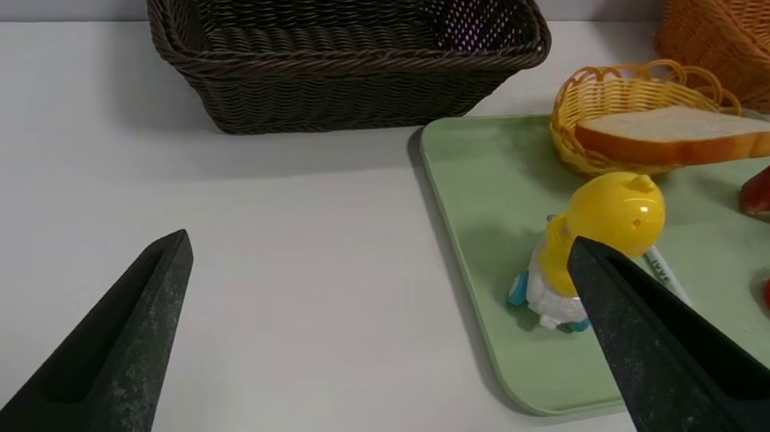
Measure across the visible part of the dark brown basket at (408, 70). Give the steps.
Actual size ~ 27.5 cm
Edges: (161, 55), (546, 55)
Size in pixels = 546 - 161 = 385 px
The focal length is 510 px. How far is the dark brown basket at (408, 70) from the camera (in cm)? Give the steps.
Distance = focal length * actual size / size in pixels = 510 * 27.5 / 385 = 36.4 cm
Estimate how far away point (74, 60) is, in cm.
46.2
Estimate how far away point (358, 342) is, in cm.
34.7
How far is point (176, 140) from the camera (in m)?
0.424
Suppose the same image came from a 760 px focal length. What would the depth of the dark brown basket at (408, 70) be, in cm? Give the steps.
Distance = focal length * actual size / size in pixels = 760 * 27.5 / 385 = 54.3 cm
